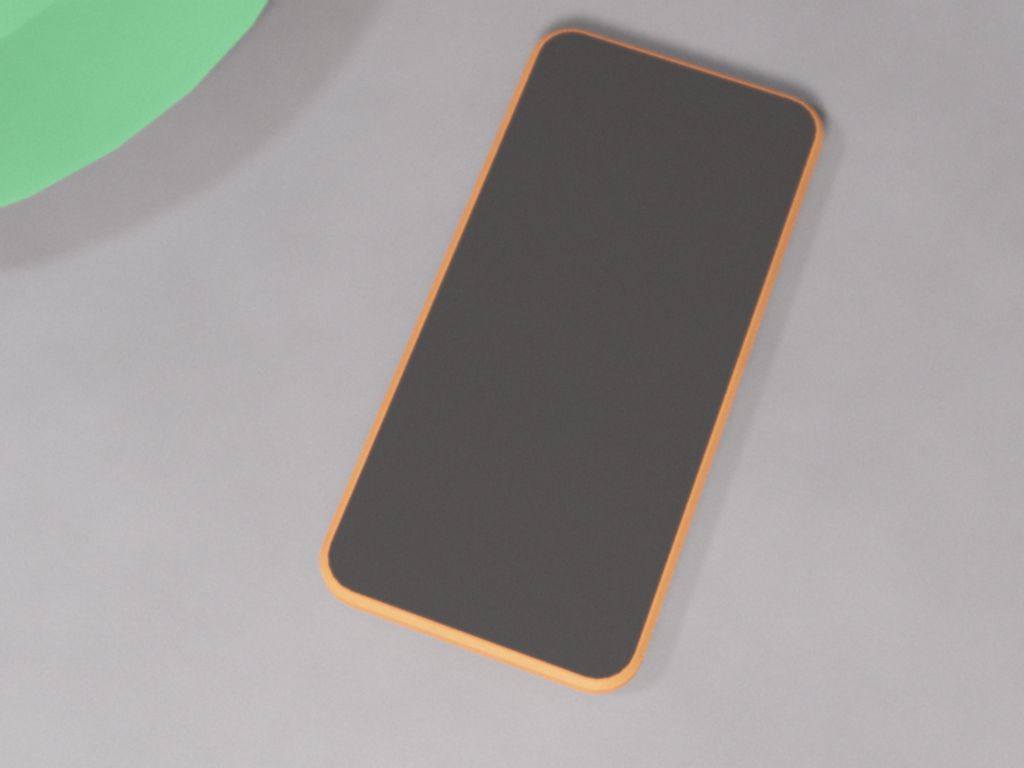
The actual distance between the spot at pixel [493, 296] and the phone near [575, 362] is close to 1.0 inches.
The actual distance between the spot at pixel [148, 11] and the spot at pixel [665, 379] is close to 6.2 inches.
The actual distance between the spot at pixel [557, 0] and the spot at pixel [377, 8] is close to 1.8 inches.
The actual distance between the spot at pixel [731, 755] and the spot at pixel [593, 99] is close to 6.3 inches.
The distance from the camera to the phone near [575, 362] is 15.9 inches.
